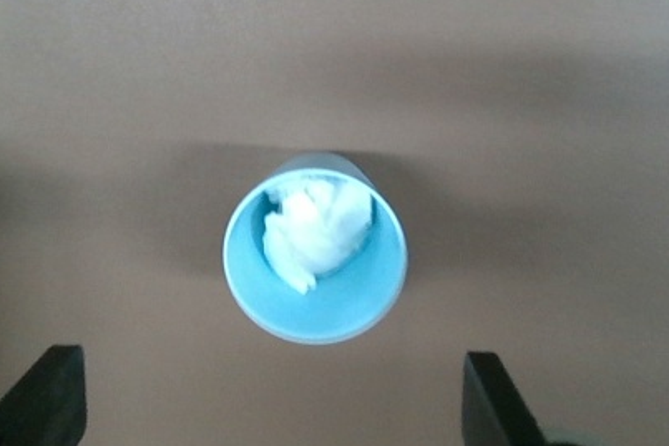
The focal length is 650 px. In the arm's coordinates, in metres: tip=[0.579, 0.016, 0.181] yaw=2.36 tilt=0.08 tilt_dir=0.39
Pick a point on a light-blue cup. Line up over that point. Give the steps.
Light-blue cup: at (352, 297)
Spot straight below the gripper: (303, 222)
Gap right in the image ≈ 0.023 m
Gap up in the image ≈ -0.031 m
Image right, in the arm's axes = (cos(yaw), sin(yaw)) = (cos(2.36), sin(2.36)) = (-0.710, 0.704)
Image up, in the arm's axes = (-sin(yaw), cos(yaw)) = (-0.704, -0.710)
Move = gap right × image right + gap up × image up = 0.023 × (-0.710, 0.704) + (-0.031) × (-0.704, -0.710) = (0.005, 0.038) m
New position = tip + move = (0.579, 0.016) + (0.005, 0.038) = (0.584, 0.054) m
Length of the move = √(0.005² + 0.038²) = 0.038 m
Lined up to begin with (within 0.02 m)? 0.038 ≥ 0.02, so no
